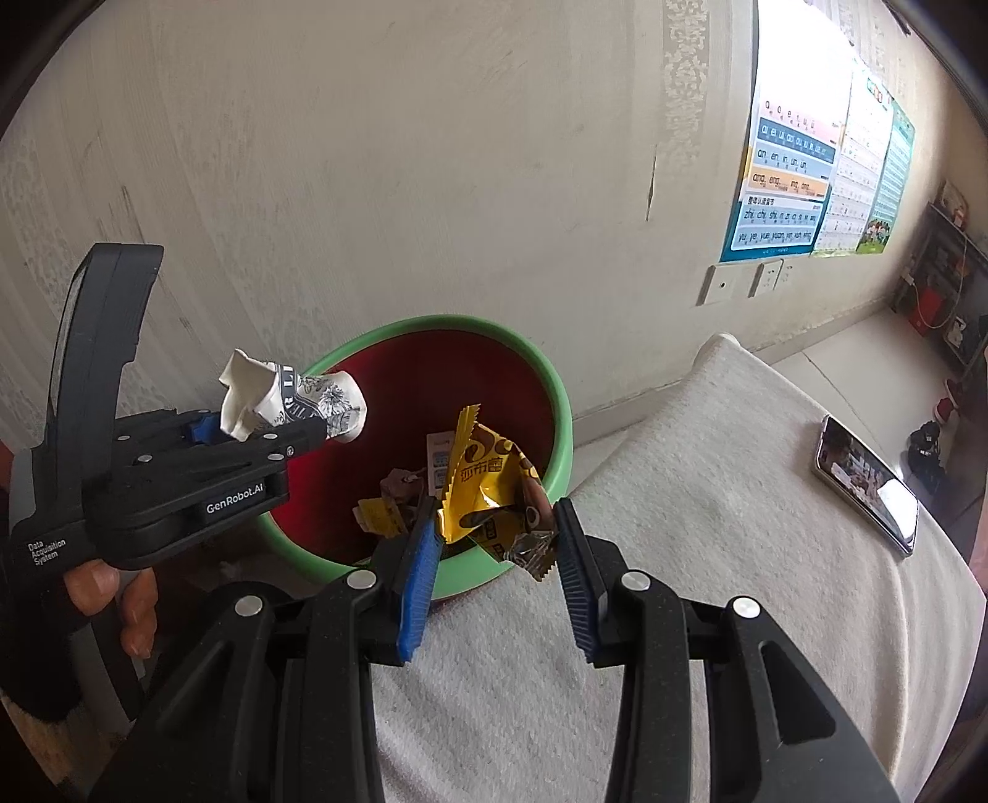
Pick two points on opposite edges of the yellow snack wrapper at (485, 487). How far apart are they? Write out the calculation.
True size ≈ 3.3 cm
Edges: (446, 479), (548, 500)
Size in pixels = √((548 − 446)² + (500 − 479)²) = 104 px
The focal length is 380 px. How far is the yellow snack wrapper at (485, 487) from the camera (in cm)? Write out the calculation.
Distance from the camera = focal length × true size ÷ size in pixels = 380 × 3.3 ÷ 104 = 12.1 cm
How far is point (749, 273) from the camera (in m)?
0.598
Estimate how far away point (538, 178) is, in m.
0.357
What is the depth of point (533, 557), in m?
0.116
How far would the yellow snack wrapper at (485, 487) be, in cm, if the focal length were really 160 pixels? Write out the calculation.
Distance from the camera = focal length × true size ÷ size in pixels = 160 × 3.3 ÷ 104 = 5.1 cm
